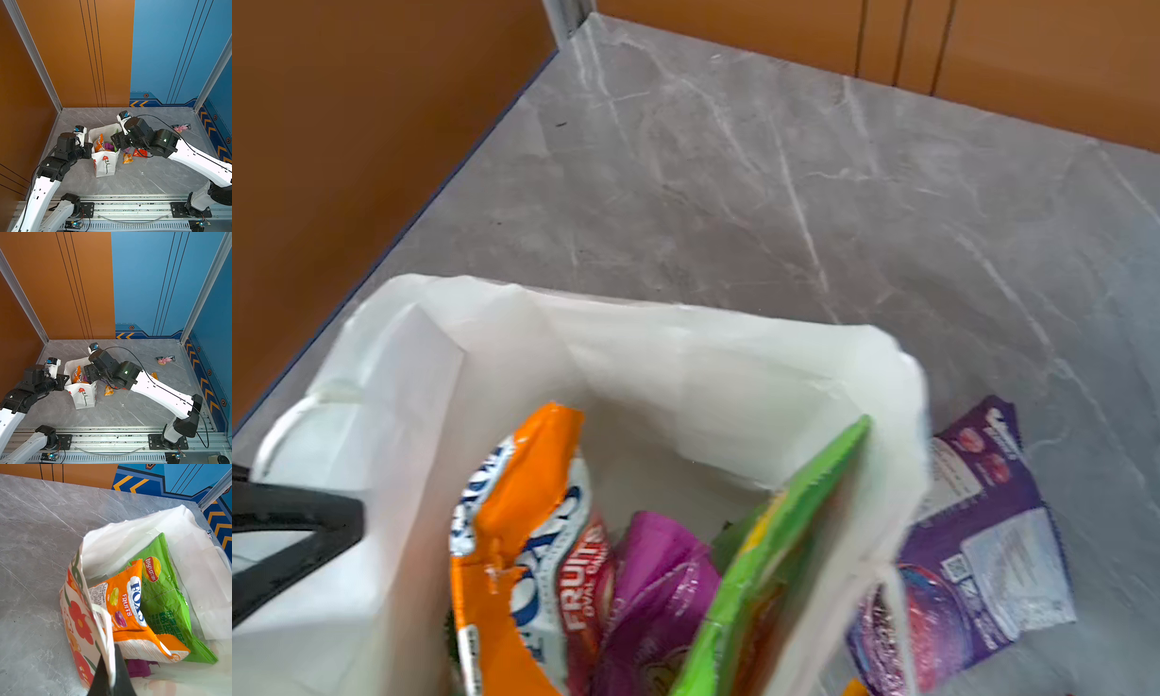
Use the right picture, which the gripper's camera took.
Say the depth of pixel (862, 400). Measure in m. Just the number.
0.213

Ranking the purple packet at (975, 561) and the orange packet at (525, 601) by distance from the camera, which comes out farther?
purple packet

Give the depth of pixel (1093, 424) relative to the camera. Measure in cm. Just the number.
44.7

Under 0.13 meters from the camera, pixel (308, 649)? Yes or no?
no

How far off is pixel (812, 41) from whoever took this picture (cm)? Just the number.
65.7

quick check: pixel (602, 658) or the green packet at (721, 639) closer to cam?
green packet at (721, 639)

